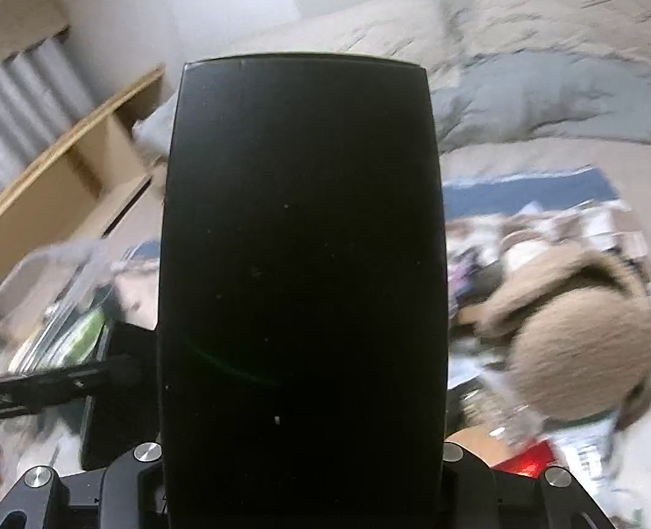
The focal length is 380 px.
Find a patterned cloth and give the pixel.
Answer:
(596, 215)

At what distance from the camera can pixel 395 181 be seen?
6.8cm

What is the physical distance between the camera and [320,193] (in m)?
0.07

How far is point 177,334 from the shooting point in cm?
6.3

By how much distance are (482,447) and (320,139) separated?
240 mm

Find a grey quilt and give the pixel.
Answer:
(603, 99)

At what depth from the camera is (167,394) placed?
0.06m

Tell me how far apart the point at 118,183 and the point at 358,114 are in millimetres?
1165

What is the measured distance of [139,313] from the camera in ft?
1.79

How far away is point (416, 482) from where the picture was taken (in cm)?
6.2

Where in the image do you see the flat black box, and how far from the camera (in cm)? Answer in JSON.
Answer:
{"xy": [300, 327], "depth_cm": 6.3}

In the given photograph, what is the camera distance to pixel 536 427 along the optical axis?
232 mm

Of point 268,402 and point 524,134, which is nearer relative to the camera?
point 268,402

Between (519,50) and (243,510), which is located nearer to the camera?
(243,510)

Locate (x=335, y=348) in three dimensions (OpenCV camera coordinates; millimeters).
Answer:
(2, 14, 63)

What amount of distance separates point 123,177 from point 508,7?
1074 millimetres

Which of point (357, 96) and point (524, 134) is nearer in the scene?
point (357, 96)

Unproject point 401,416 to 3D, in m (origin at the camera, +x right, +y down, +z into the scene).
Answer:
(0.014, 0.027, 0.063)

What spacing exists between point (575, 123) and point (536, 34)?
0.16m

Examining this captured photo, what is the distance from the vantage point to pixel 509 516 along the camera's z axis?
63mm
